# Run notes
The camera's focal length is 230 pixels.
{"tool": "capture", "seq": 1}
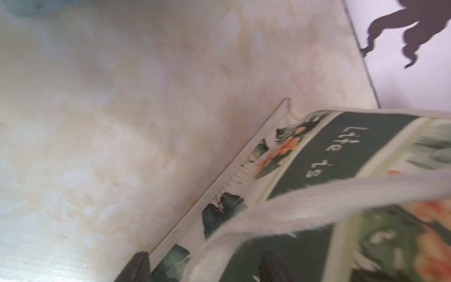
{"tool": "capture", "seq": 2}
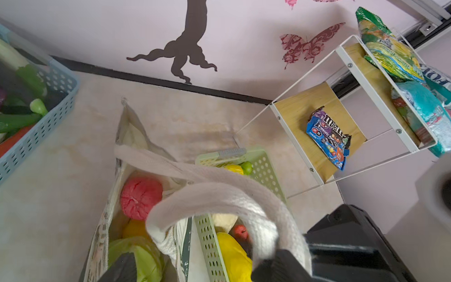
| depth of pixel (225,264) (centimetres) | 40.5 |
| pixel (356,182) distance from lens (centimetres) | 83.8 |
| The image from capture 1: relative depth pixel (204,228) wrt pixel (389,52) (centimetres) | -25.0 |
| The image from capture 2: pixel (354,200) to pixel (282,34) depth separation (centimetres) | 21.6 |
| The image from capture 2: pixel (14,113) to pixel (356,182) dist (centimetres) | 95.3 |
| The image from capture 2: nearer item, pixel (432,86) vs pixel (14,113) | pixel (14,113) |
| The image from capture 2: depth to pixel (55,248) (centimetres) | 35.0 |
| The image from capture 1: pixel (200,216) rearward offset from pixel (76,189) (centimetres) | 7.6 |
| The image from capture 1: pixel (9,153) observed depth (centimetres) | 12.6 |
